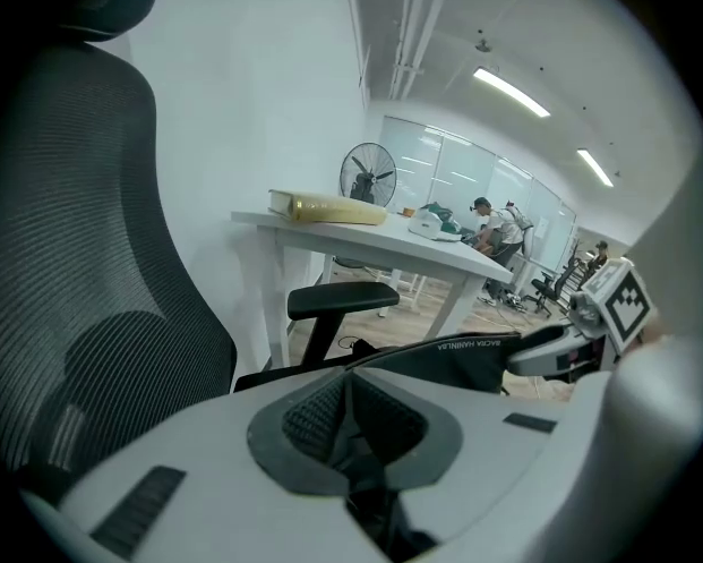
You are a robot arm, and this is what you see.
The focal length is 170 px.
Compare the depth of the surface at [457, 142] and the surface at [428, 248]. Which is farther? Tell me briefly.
The surface at [457, 142] is the farther one.
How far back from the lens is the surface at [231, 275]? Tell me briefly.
The surface at [231, 275] sits about 0.41 m away.
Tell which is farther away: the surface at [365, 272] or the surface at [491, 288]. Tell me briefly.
The surface at [491, 288].
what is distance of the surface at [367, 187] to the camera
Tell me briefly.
Looks like 1.83 m.
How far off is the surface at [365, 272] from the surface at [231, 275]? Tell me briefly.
About 1.82 m.
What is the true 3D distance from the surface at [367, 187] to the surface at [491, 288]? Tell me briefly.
2.63 m or so.
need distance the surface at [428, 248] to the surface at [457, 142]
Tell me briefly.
About 3.74 m, straight-line.
